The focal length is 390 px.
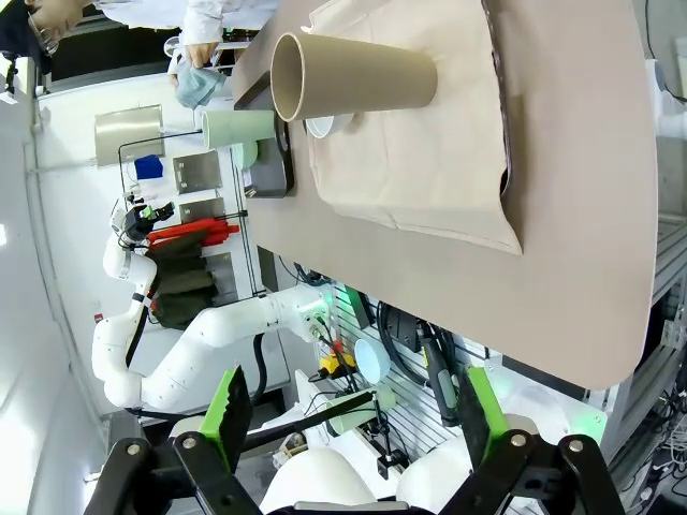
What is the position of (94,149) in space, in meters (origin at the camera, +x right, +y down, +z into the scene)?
(-2.686, -1.238, 3.395)

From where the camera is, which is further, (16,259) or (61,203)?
(61,203)

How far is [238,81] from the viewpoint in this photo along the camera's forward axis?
104.0cm

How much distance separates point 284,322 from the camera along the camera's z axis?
1129 mm

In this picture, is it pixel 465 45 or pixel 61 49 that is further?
pixel 61 49

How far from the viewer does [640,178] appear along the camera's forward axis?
8.84 inches

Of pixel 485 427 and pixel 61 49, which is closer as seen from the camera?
pixel 485 427

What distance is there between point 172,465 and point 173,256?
4.24m

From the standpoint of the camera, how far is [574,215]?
286 millimetres

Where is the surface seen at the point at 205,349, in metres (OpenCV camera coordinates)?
(-0.389, 0.226, 0.998)

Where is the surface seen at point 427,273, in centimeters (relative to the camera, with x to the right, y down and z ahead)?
(10.1, 0.9, 49.1)

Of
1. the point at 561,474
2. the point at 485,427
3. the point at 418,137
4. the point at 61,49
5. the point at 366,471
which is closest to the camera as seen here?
the point at 561,474

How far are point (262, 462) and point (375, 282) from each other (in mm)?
3527

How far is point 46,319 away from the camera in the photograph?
9.938 ft

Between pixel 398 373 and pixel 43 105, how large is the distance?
4416mm

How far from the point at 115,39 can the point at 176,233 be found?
7.757 ft

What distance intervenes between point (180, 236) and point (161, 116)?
4.448 feet

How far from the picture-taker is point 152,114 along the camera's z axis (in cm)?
364.9

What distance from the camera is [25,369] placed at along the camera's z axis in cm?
238.9

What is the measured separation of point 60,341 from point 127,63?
305.9cm

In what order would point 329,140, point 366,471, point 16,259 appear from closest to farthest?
point 329,140
point 366,471
point 16,259

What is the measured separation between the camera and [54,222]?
10.762 ft

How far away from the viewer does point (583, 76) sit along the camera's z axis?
242mm
